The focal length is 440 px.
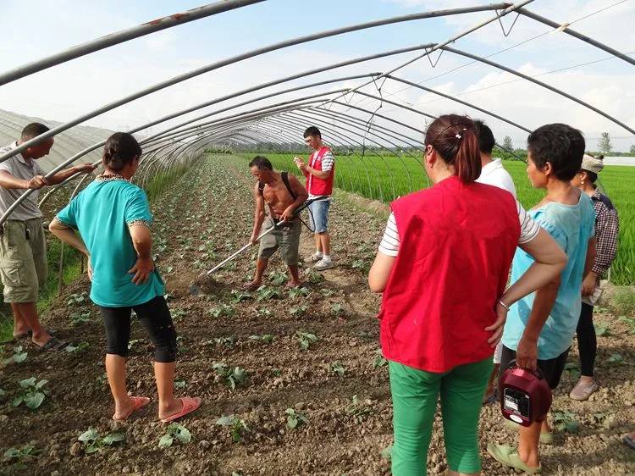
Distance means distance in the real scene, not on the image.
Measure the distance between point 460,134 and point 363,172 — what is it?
18024 mm

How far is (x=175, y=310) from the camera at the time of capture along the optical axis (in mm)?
4809

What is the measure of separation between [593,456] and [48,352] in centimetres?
425

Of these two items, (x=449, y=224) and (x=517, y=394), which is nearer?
(x=449, y=224)

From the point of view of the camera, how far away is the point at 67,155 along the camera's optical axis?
1185 centimetres

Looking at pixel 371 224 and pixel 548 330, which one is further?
pixel 371 224

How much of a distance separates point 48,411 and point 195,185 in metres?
16.4

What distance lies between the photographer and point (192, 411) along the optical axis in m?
3.13

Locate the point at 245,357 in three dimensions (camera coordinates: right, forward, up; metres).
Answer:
(-0.65, 3.94, -1.07)

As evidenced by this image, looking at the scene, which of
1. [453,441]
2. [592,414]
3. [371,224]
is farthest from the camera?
[371,224]

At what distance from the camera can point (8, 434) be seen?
2.87 metres

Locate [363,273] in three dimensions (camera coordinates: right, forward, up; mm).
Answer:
(669, 6383, -510)

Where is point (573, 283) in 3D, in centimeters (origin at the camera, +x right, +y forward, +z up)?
(135, 233, -24)

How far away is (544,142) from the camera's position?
80.8 inches

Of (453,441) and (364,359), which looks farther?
(364,359)

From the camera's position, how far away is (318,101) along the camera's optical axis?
322 inches

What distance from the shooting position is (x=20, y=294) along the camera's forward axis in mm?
3828

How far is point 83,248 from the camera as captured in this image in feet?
10.0

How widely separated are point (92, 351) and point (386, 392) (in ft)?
8.58

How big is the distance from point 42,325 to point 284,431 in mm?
2965

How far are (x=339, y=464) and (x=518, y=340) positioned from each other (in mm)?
1267

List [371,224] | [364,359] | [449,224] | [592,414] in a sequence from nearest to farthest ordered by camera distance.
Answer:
1. [449,224]
2. [592,414]
3. [364,359]
4. [371,224]

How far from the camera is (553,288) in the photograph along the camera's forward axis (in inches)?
75.6
